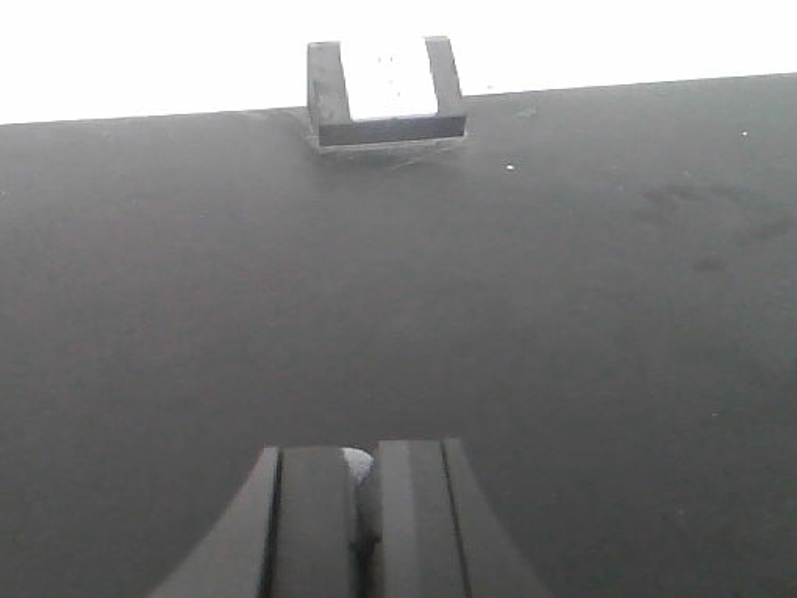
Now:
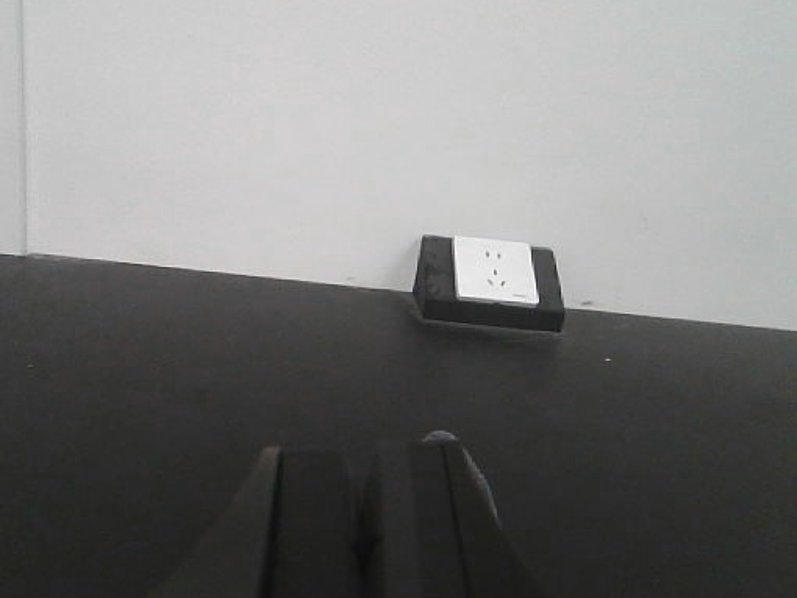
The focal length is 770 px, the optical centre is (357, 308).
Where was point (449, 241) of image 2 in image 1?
[335, 47]
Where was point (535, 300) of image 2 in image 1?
[434, 108]
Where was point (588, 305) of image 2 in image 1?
[489, 89]
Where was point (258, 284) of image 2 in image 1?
[136, 131]
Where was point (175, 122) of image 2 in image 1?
out of view
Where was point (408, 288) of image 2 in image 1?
[299, 103]
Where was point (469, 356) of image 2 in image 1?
[370, 193]
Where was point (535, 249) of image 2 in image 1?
[430, 40]
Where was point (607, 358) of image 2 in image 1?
[510, 164]
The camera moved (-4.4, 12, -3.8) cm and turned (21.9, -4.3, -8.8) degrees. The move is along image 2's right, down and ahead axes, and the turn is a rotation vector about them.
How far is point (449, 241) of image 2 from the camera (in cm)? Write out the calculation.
Match in image 1: (335, 47)
Lens distortion: small
Without the rotation = (335, 47) rotated by (-21.9, 4.3, 8.8) degrees = (409, 354)
Disparity in y = 354 − 241 = 113 px
Pixels from centre = 354 − 308 = 46 px
Depth = (focal length × move down − pixels from centre × move ahead) / disparity = (770 × 12 − 46 × (-3.8)) / 113 = (9240 − (-174.8)) / 113 = 9414.8 / 113 = 83.3 cm
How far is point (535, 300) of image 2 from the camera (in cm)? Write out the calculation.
Match in image 1: (434, 108)
Lens distortion: small
Without the rotation = (434, 108) rotated by (-21.9, 4.3, 8.8) degrees = (498, 424)
Disparity in y = 424 − 300 = 124 px
Pixels from centre = 424 − 308 = 116 px
Depth = (focal length × move down − pixels from centre × move ahead) / disparity = (770 × 12 − 116 × (-3.8)) / 124 = (9240 − (-440.8)) / 124 = 9680.8 / 124 = 78.1 cm
